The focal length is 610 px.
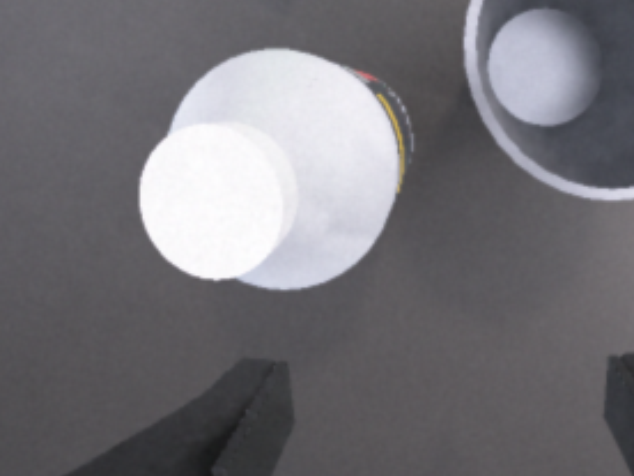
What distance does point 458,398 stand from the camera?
289 mm

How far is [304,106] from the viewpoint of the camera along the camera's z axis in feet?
0.46

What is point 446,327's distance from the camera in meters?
0.28

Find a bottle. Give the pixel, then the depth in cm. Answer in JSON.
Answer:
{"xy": [249, 182], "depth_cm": 11.4}

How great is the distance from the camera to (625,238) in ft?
0.84

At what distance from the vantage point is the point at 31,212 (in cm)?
31.4

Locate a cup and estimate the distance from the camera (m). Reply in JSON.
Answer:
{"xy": [607, 49], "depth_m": 0.226}

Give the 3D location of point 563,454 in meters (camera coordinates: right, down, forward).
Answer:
(0.122, 0.118, 0.287)

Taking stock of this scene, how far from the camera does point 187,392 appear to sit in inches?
12.51

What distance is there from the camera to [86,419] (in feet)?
1.11

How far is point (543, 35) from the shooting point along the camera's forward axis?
238mm
